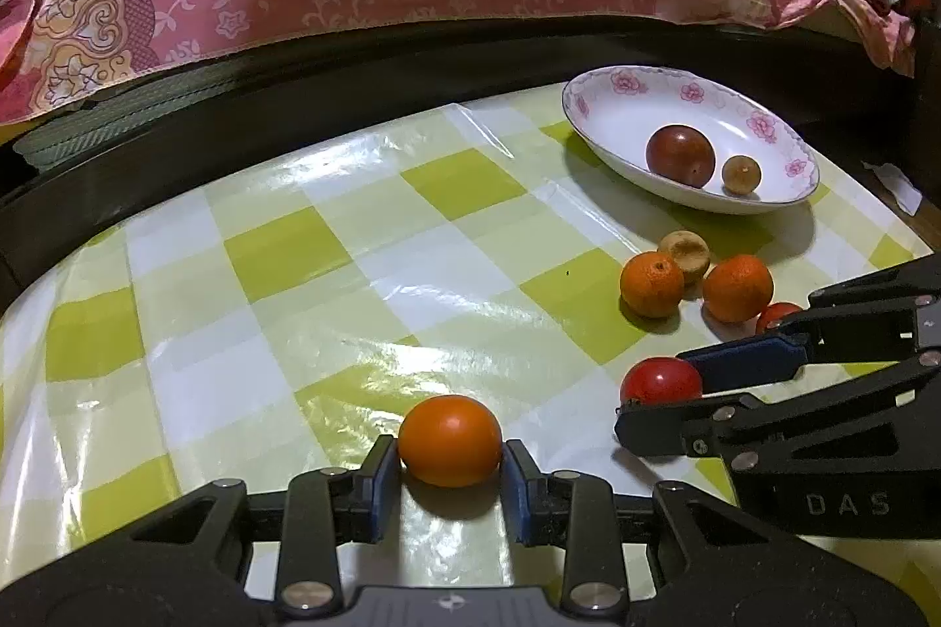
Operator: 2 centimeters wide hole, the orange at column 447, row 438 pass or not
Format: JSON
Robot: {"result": false}
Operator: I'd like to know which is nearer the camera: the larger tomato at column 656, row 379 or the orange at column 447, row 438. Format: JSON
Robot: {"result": "orange"}
